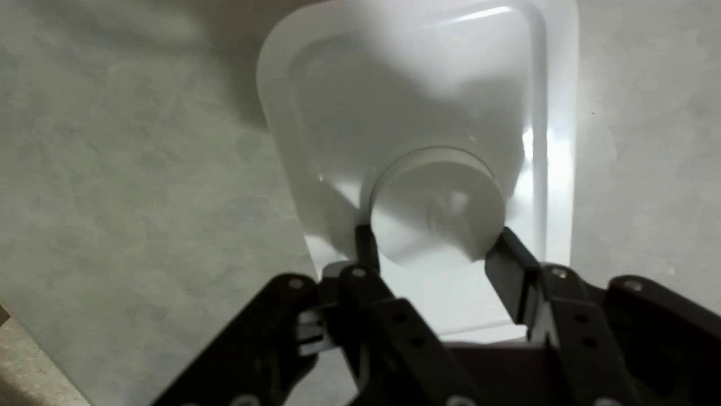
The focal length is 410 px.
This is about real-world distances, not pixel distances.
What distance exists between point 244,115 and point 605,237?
33.8 centimetres

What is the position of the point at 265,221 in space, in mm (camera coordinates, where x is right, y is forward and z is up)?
(-90, 386, -15)

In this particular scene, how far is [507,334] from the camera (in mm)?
208

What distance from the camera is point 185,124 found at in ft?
1.113

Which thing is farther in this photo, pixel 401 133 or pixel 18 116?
pixel 18 116

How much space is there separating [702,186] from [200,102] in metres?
0.423

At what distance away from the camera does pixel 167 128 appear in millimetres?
342

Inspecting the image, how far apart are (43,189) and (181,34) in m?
0.207

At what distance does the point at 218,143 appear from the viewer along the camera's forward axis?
1.138 ft

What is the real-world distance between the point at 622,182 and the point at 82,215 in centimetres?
48.8

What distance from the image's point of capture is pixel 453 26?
14.3 centimetres

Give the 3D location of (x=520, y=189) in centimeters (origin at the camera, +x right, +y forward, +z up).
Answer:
(6.4, 16.7, 0.7)

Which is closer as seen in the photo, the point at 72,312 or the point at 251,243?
the point at 251,243

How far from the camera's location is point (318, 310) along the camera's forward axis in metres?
0.115

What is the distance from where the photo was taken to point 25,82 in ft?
1.073

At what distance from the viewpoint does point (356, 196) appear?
0.167 meters

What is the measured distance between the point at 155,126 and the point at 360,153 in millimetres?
251

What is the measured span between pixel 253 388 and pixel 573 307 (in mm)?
76

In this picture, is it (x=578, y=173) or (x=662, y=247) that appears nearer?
(x=578, y=173)

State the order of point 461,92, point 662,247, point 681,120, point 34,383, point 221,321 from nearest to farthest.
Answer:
point 461,92 → point 681,120 → point 662,247 → point 221,321 → point 34,383

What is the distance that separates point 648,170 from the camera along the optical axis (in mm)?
345

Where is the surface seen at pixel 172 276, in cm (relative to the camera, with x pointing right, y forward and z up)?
(-19.5, 42.6, -7.3)

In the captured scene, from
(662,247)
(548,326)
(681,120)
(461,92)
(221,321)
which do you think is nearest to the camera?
(548,326)
